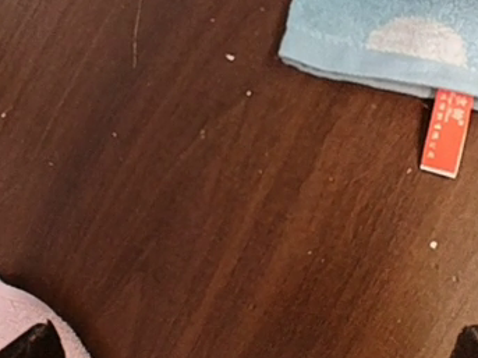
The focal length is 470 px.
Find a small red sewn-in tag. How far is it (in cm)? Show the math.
Pixel: (452, 113)
Edge pixels: (437, 175), (456, 93)
Size in the image = sqrt((456 - 437)^2 + (175 - 93)^2) = 84 px
Actual size ≈ 3.4 cm
Distance from the camera = focal length * actual size / size in the image = 470 * 3.4 / 84 = 19.0 cm
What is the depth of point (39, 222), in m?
0.236
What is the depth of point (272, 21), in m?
0.223
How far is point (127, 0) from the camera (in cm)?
25.6
